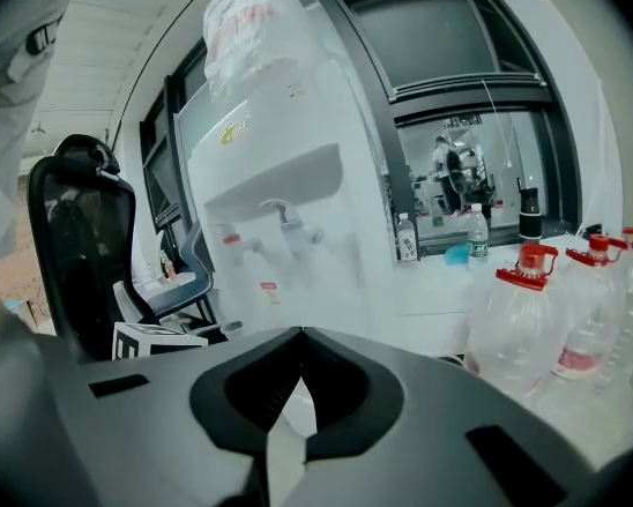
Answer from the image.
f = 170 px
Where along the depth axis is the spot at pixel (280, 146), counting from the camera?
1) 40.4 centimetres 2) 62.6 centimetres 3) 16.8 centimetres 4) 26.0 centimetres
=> 3
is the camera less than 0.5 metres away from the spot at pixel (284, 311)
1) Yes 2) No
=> 1
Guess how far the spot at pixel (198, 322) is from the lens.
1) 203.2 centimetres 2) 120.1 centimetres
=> 2
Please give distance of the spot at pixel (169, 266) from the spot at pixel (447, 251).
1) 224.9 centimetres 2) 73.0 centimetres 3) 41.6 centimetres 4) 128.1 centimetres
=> 1
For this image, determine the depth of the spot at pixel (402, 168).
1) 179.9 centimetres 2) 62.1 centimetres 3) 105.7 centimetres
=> 2
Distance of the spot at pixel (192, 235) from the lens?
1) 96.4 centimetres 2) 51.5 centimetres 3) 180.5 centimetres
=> 1
